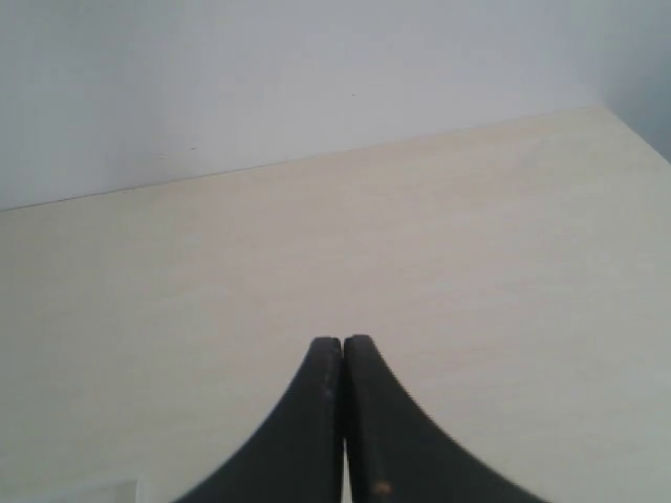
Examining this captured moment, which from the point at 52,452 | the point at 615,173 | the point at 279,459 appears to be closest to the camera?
the point at 279,459

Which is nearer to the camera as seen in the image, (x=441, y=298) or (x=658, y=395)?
(x=658, y=395)

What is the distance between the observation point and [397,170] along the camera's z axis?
659 mm

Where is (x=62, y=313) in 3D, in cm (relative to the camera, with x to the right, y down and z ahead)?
(-28.2, 8.2, 54.1)

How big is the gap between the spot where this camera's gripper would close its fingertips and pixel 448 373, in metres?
0.340

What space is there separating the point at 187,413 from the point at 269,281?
0.155m

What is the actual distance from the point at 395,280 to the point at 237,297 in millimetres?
162

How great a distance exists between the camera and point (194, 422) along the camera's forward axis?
1.415 feet

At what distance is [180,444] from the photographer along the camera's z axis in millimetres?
419

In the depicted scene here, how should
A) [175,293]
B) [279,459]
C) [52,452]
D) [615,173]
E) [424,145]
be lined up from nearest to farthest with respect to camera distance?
[279,459]
[52,452]
[175,293]
[615,173]
[424,145]

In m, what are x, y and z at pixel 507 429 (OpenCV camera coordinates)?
(0.132, 0.148, 0.396)

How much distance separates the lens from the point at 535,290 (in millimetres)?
489

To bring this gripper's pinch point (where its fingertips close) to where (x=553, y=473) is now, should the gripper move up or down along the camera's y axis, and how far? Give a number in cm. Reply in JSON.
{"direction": "down", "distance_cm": 13.5}

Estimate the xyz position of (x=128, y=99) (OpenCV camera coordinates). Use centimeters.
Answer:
(-24.1, -15.9, 61.1)

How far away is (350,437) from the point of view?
0.332 feet

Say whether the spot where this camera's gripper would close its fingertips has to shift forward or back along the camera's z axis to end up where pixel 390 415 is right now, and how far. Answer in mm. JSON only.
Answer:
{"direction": "back", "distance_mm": 37}

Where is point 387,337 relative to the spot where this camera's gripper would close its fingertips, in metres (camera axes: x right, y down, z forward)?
(0.047, 0.060, 0.350)

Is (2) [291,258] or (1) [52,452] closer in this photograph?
(1) [52,452]

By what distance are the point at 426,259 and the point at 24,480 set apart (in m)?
0.401

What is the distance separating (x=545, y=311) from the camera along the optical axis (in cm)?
47.1

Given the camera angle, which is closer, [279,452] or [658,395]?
[279,452]

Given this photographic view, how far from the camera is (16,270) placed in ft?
1.970

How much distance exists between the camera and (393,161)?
673 millimetres

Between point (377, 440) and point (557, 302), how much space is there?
449 mm

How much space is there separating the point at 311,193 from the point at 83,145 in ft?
0.946

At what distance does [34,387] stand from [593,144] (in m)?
0.671

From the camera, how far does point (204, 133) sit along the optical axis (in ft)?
2.152
